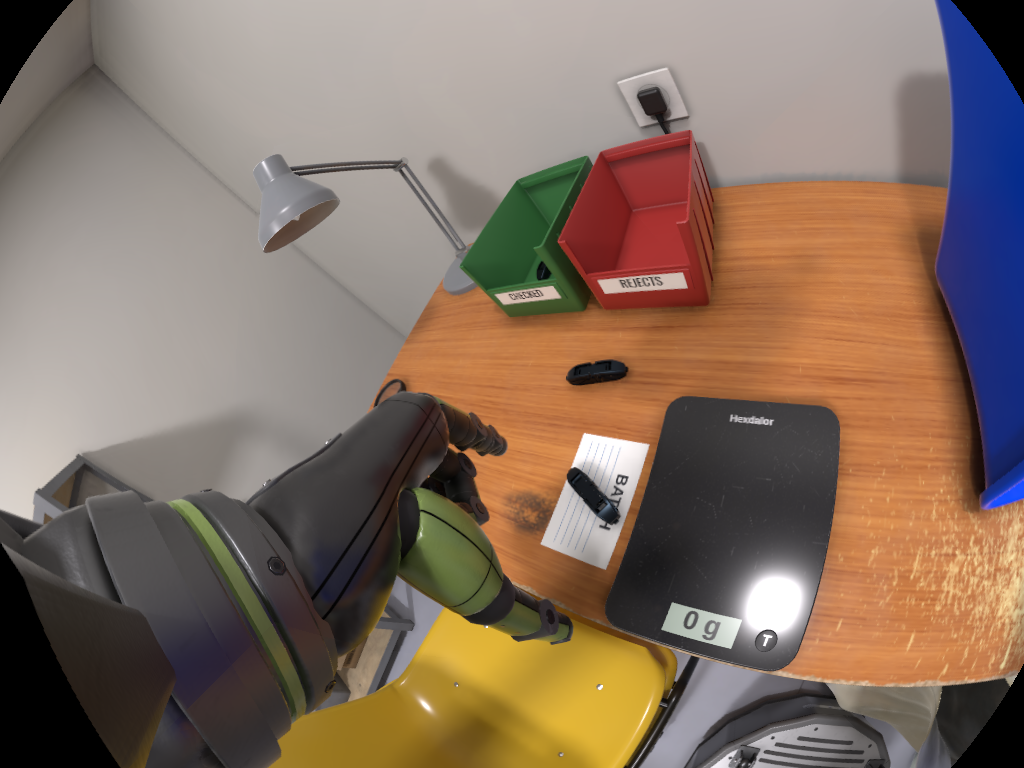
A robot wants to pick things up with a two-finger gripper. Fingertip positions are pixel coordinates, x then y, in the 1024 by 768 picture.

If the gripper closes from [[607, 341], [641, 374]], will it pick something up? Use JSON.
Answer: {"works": false, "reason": "slips"}

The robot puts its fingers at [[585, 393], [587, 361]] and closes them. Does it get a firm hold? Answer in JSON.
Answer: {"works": true}

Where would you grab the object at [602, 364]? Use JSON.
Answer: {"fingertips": [[586, 357], [613, 394]]}

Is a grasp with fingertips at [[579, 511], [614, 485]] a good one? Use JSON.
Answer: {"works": true}

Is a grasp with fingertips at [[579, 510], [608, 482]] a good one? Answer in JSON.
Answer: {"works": true}

